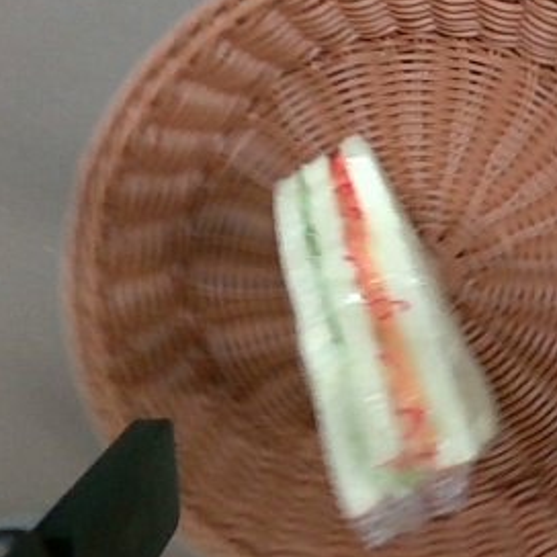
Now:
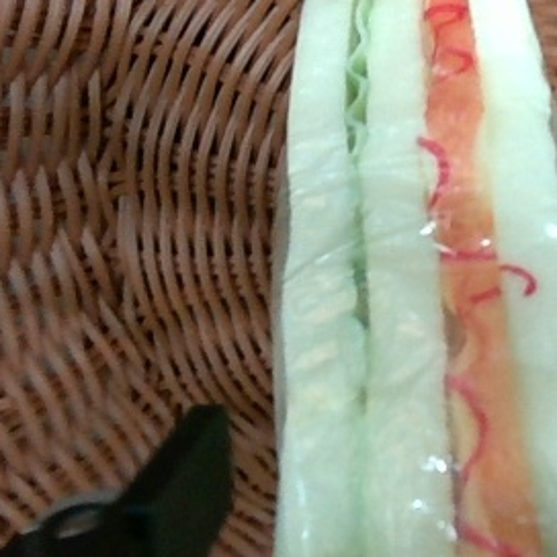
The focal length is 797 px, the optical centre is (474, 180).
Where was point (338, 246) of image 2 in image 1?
[319, 314]
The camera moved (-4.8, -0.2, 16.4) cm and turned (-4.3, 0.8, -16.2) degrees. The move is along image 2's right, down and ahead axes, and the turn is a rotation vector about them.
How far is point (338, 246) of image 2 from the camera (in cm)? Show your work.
In image 1: (319, 314)
Lens distortion: small
Corrected for the turn = (319, 314) rotated by (4.3, -0.8, 16.2) degrees = (286, 205)
Shift in x = 286 - 338 = -52 px
Pixels from centre = 286 - 474 = -188 px
Depth = (focal length × move right - pixels from centre × move ahead) / shift = (797 × (-4.8) - (-188) × 16.4) / (-52) = (-3825.6 - (-3083.2)) / (-52) = -742.4 / (-52) = 14.3 cm
